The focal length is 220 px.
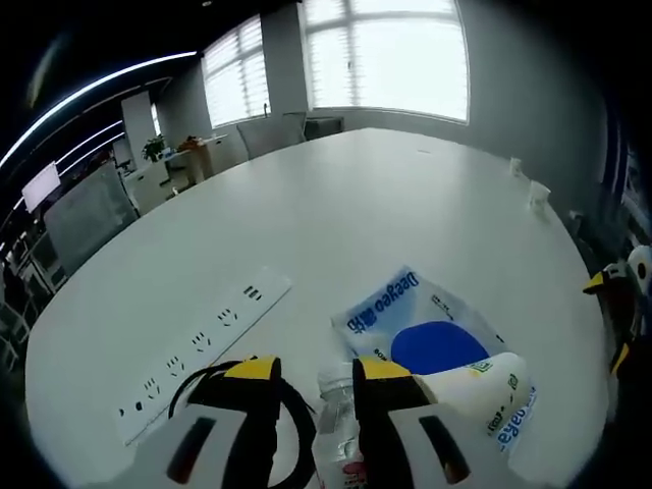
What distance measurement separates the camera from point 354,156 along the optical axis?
0.679 meters

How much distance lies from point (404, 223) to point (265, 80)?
303.1cm

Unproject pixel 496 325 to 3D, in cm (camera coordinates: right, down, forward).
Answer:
(19.6, 7.5, 17.3)

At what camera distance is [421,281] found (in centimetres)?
21.0

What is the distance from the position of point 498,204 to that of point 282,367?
22.65 inches

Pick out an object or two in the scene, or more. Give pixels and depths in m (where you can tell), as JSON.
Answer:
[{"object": "paper cup", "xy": [470, 383], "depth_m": 0.081}, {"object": "black cable", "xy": [297, 408]}, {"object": "round white table", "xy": [357, 204], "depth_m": 0.392}, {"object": "white power strip", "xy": [204, 341], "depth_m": 0.193}, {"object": "clear bag", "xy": [408, 306]}, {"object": "clear plastic bottle", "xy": [336, 428]}]

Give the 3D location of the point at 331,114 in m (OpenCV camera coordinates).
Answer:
(0.107, -1.554, 1.952)

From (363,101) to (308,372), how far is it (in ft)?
7.580

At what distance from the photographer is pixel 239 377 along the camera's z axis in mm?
83

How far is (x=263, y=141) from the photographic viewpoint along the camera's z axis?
1.003 metres

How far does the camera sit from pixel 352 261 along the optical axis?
27.3 centimetres

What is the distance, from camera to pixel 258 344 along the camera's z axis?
0.629ft

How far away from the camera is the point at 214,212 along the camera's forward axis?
1.396ft

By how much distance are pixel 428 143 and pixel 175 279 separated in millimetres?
1270

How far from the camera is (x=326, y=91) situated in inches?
71.70

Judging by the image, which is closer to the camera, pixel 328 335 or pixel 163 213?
pixel 328 335

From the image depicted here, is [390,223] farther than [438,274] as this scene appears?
Yes

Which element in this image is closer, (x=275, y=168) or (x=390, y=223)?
(x=390, y=223)
